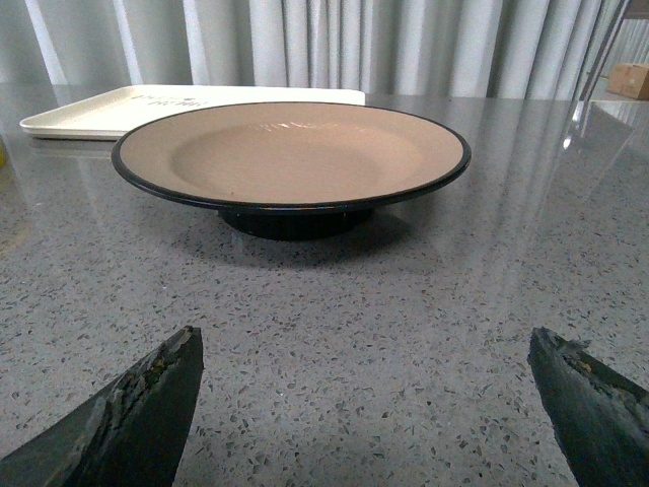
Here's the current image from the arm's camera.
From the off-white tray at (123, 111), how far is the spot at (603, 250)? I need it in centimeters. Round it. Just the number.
56
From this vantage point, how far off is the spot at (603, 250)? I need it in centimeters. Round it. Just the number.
24
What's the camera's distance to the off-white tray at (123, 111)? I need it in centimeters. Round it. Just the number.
54
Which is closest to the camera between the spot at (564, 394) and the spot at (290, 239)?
spot at (564, 394)
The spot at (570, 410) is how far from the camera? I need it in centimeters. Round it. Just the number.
8
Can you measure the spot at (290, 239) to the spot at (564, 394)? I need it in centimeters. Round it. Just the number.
17
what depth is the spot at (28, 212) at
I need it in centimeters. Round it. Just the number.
27
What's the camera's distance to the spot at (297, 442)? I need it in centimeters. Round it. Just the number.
13
